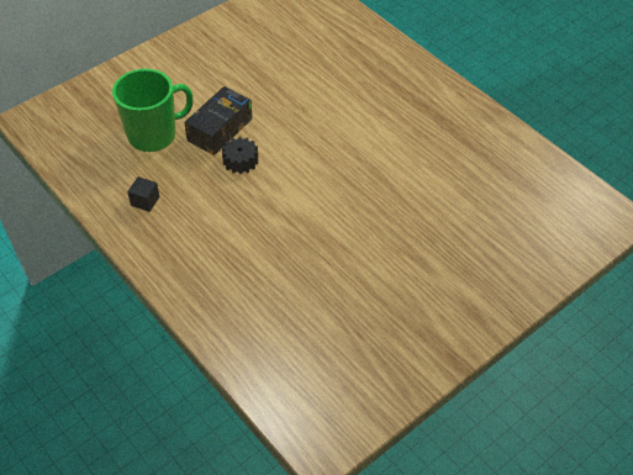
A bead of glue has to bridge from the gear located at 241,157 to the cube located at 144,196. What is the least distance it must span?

Approximately 10.2cm

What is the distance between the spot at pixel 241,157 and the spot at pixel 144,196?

Approximately 14.7cm

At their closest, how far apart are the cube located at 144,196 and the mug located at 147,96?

Approximately 7.0cm

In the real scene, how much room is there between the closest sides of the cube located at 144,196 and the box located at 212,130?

Approximately 10.2cm

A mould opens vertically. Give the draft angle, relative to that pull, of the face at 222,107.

Approximately 90 degrees

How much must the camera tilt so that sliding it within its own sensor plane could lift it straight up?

Approximately 52 degrees

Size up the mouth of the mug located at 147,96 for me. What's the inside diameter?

Approximately 7.4cm

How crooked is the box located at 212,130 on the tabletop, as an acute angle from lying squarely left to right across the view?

Approximately 55 degrees

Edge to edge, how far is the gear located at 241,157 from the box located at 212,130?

Approximately 1.1cm

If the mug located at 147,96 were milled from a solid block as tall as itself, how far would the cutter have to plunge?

Approximately 8.4cm

